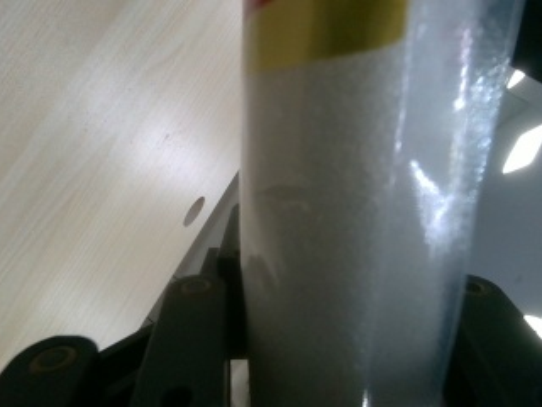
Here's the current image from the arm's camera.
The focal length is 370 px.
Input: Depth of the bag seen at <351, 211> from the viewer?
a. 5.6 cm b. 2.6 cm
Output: a.
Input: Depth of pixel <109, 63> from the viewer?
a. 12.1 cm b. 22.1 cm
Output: b.
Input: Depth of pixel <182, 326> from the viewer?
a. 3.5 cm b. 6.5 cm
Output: b.
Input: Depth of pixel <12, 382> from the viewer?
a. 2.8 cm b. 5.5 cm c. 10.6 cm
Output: b.
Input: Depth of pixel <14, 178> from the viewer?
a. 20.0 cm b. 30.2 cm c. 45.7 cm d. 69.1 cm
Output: a.
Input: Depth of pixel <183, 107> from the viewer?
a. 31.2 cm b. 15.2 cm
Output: a.
